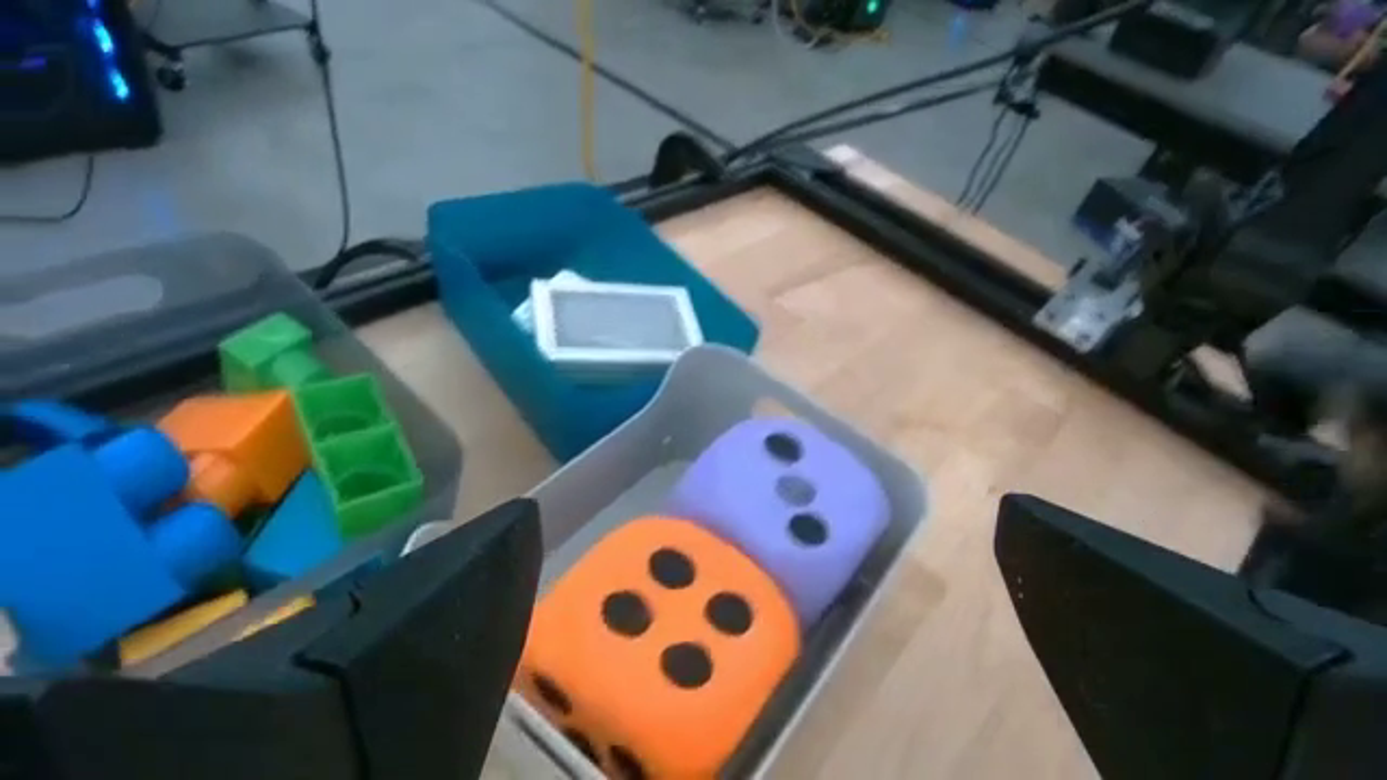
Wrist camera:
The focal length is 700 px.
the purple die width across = 75mm
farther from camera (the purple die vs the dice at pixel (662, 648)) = The purple die
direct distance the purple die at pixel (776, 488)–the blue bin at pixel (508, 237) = 272mm
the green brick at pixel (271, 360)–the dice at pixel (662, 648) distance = 212mm
